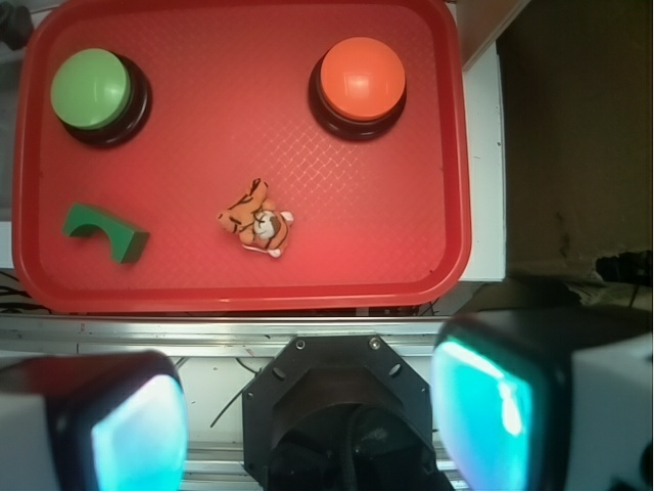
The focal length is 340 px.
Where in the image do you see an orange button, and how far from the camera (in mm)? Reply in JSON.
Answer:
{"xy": [360, 84], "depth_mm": 264}

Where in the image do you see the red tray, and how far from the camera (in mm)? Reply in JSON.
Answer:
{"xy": [236, 114], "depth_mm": 294}

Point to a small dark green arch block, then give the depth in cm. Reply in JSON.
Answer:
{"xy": [105, 231], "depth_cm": 28.7}

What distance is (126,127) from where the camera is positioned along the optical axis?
280 mm

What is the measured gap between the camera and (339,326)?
0.281 meters

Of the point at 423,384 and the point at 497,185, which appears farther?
the point at 497,185

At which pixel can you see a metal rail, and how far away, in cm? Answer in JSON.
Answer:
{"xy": [226, 331], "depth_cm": 28.1}

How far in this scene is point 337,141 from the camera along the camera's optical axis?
29.6 cm

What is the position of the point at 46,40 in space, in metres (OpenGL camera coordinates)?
(-0.252, 0.200, -0.287)

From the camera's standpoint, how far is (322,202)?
0.293 metres

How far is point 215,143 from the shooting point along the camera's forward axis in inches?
11.51

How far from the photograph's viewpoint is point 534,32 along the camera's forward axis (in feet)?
0.951

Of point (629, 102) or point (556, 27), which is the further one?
point (556, 27)

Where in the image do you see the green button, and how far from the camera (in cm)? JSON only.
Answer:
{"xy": [95, 91], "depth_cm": 26.0}

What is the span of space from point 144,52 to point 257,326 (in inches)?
10.54

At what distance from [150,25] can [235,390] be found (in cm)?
33.9

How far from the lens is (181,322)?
27.9 centimetres

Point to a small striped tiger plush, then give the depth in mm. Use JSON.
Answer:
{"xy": [257, 219], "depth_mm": 260}

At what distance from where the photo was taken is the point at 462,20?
0.984 ft

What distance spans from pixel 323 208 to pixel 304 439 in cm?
17.7

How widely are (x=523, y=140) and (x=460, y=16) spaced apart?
132mm

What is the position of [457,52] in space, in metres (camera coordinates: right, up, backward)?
(0.134, 0.180, -0.295)
